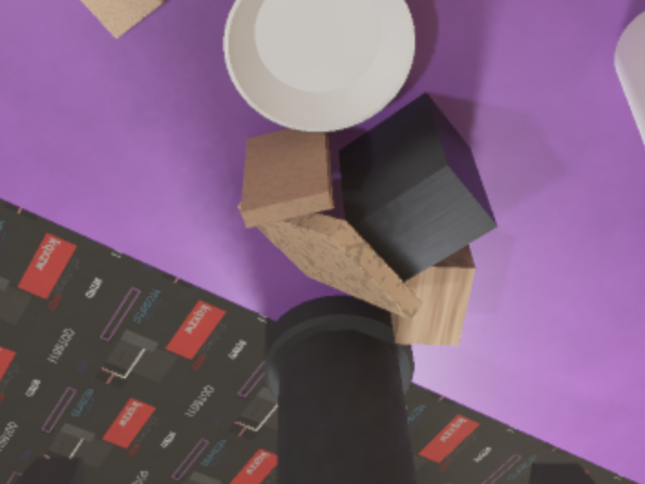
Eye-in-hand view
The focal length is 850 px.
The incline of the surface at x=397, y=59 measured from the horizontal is 54°.
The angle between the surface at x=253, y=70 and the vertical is 37°.
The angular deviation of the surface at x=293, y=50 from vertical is 90°.
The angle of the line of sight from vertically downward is 36°.
